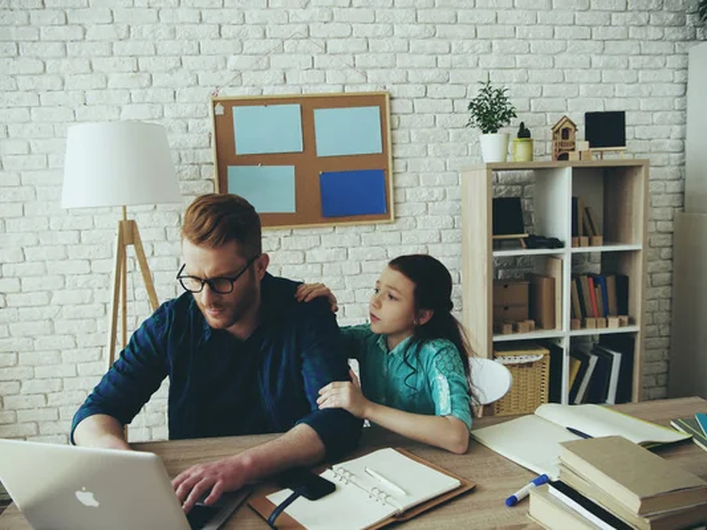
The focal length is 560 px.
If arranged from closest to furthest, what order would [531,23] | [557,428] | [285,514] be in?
[285,514], [557,428], [531,23]

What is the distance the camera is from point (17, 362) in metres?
2.98

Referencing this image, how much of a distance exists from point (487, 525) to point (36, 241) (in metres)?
2.75

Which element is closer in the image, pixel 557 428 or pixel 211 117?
pixel 557 428

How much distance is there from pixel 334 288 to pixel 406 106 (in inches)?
42.9

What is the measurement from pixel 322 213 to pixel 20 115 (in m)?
1.62

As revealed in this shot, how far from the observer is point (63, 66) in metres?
2.88

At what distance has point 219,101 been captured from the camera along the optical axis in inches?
117

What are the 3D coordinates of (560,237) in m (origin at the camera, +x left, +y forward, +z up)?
(-1.09, 2.95, 0.14)

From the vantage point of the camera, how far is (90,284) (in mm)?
3001

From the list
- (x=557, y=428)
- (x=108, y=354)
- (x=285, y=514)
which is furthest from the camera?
(x=108, y=354)

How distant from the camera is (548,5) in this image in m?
3.18

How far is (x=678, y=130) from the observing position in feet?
11.0

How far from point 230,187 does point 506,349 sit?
172 centimetres

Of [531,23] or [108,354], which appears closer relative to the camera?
[108,354]

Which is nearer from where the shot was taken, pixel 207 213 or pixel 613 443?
pixel 613 443

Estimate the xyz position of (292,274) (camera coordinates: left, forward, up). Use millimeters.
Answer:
(340, 3142, -56)

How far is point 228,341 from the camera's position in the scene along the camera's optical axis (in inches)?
62.8

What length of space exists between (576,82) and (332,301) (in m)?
2.37

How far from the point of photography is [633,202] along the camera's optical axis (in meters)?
2.98

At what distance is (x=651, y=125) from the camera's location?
332 centimetres

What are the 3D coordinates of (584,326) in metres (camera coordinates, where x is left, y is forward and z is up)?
(-1.25, 3.03, -0.33)

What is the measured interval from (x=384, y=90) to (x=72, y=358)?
2.22 m
